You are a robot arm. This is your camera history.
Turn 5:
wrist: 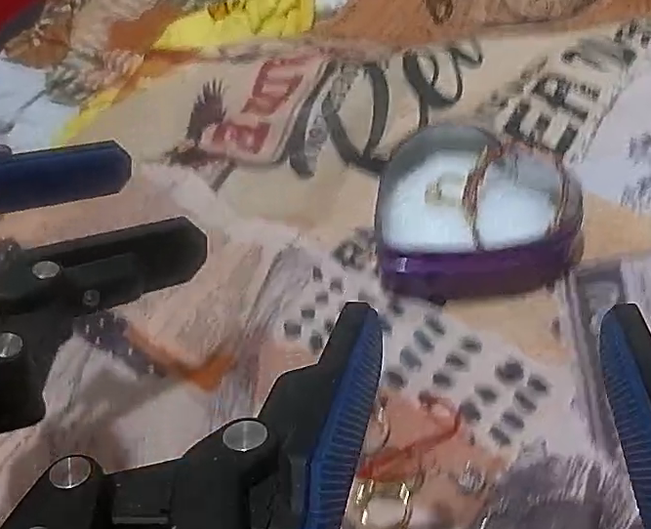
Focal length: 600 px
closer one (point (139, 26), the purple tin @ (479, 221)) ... purple tin @ (479, 221)
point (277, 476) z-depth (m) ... 0.081
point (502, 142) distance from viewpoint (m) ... 0.298
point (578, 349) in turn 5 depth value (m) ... 0.244
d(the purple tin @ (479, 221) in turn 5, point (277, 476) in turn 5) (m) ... 0.216
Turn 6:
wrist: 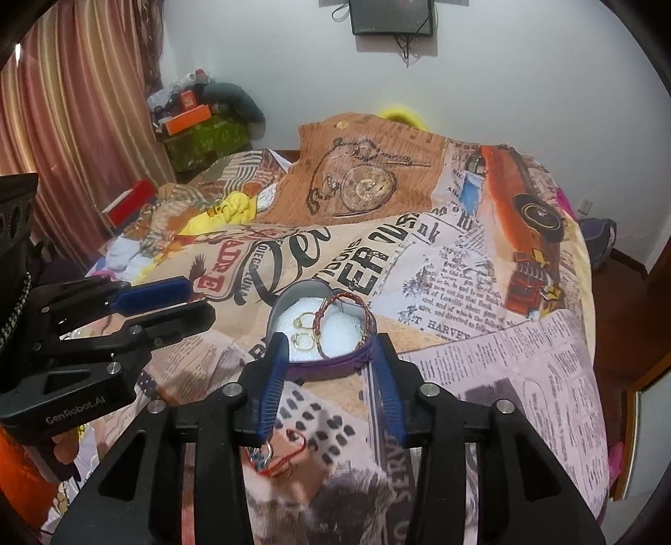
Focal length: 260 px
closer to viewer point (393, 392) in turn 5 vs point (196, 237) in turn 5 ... point (196, 237) in turn 5
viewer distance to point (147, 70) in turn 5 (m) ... 0.480
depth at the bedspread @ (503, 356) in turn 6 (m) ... 0.207
